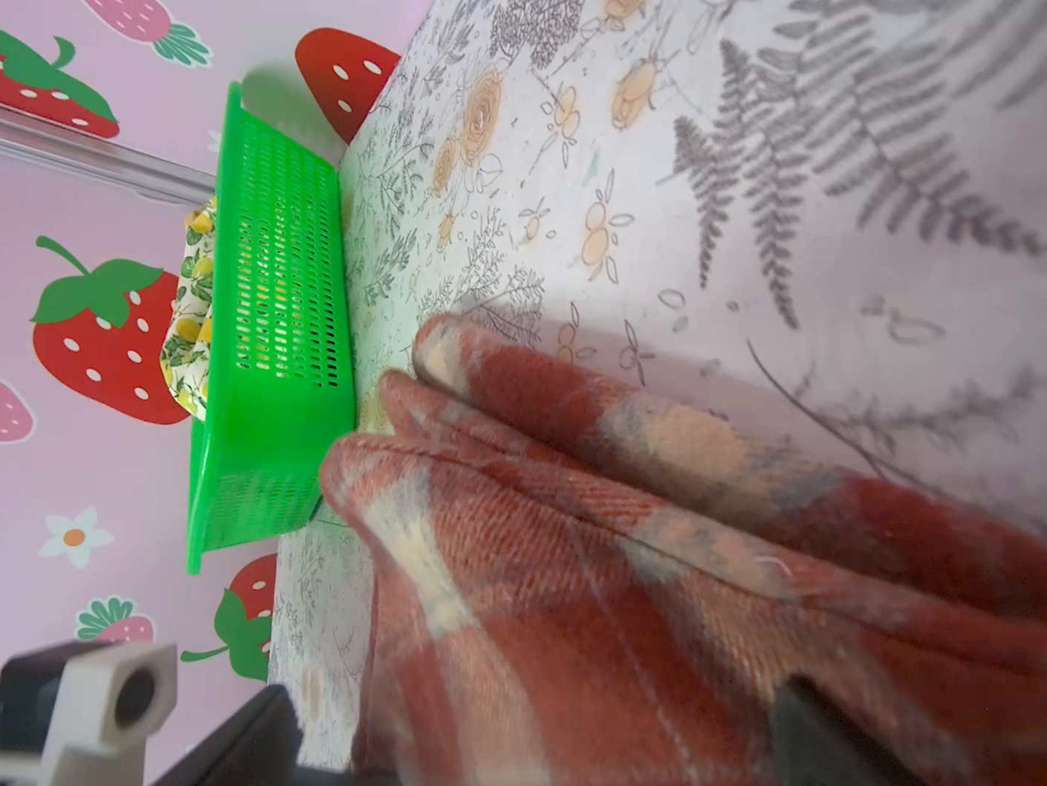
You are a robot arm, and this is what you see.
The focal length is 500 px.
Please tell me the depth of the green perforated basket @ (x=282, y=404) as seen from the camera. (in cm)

33.9 centimetres

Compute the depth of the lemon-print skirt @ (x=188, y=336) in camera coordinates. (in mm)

497 millimetres

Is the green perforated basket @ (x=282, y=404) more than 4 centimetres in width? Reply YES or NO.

YES

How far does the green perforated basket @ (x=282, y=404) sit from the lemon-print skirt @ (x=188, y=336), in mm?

246 millimetres

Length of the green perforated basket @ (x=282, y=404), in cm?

33.8 centimetres

